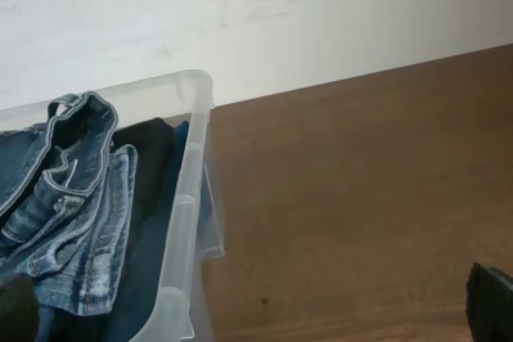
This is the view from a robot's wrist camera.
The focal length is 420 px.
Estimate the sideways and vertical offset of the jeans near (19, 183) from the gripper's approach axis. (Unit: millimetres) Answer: The gripper should go 126 millimetres left and 51 millimetres down.
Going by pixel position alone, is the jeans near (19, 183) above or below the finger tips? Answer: The jeans near (19, 183) appears above the finger tips in the photo.
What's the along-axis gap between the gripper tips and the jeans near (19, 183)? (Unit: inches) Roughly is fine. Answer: I'd say 5 inches.
